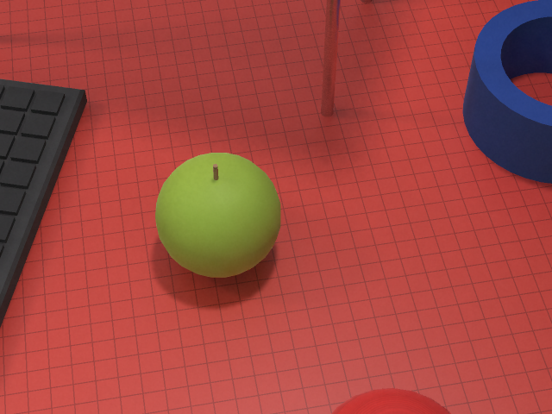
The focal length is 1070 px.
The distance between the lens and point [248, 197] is 55 cm.
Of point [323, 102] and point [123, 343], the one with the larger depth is point [323, 102].
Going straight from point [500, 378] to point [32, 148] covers 29 cm.
